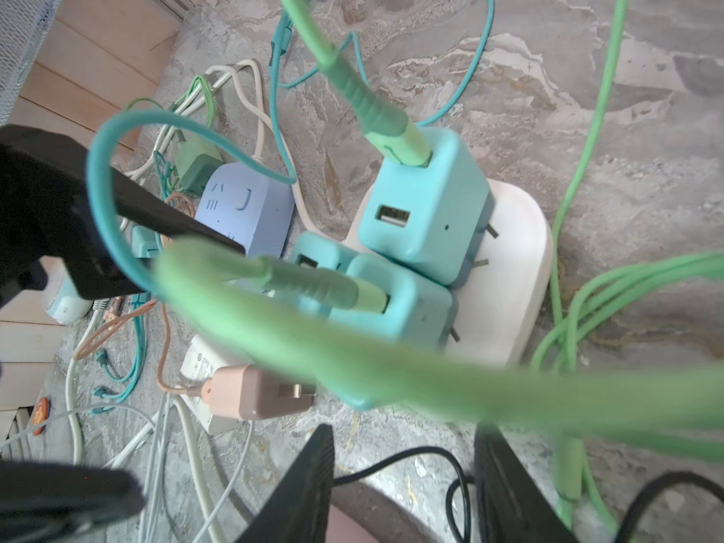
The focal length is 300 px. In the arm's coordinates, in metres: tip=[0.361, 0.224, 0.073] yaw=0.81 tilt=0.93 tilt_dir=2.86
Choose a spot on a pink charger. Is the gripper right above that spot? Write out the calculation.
Pink charger: at (256, 393)
Going straight down, the gripper lands at: (460, 415)
Error right in the image ≈ -0.097 m
Error up in the image ≈ 0.009 m
Image right, in the arm's axes = (cos(yaw), sin(yaw)) = (cos(0.81), sin(0.81)) = (0.689, 0.724)
Image up, in the arm's axes = (-sin(yaw), cos(yaw)) = (-0.724, 0.689)
Move = error right · image right + error up · image up = -0.097 · (0.689, 0.724) + 0.009 · (-0.724, 0.689) = (-0.073, -0.064) m
Target = tip + move = (0.361, 0.224) + (-0.073, -0.064) = (0.288, 0.160) m
Length of the move = √((-0.073)² + (-0.064)²) = 0.097 m
Lined up (within 0.02 m)? 0.097 ≥ 0.02, so no
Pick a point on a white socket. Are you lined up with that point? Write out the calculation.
White socket: at (510, 281)
Going straight down, the gripper lands at: (460, 415)
Error right in the image ≈ 0.035 m
Error up in the image ≈ 0.047 m
Image right, in the arm's axes = (cos(yaw), sin(yaw)) = (cos(0.81), sin(0.81)) = (0.689, 0.724)
Image up, in the arm's axes = (-sin(yaw), cos(yaw)) = (-0.724, 0.689)
Move = error right · image right + error up · image up = 0.035 · (0.689, 0.724) + 0.047 · (-0.724, 0.689) = (-0.010, 0.058) m
Target = tip + move = (0.361, 0.224) + (-0.010, 0.058) = (0.351, 0.282) m
Length of the move = √((-0.010)² + 0.058²) = 0.059 m
Lined up (within 0.02 m)? 0.059 ≥ 0.02, so no
